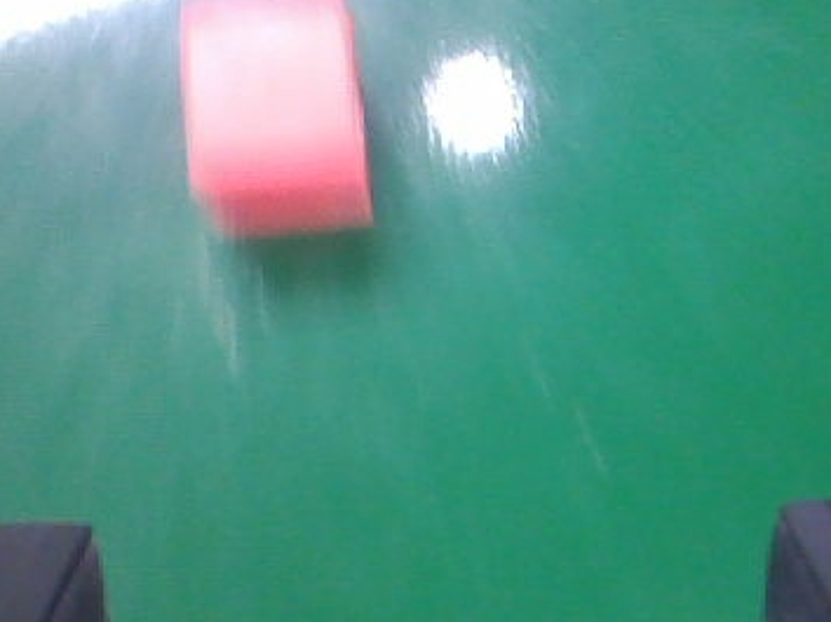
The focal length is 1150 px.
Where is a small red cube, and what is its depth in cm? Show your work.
Position in the image: (275, 146)
Edges: (186, 119), (360, 105)
Size in pixels = √((360 - 186)² + (119 - 105)²) = 175 px
Real size ≈ 3.3 cm
Distance = focal length · real size / size in pixels = 1150 · 3.3 / 175 = 21.7 cm
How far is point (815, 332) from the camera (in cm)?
24.7
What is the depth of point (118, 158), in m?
0.253
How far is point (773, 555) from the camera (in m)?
0.110
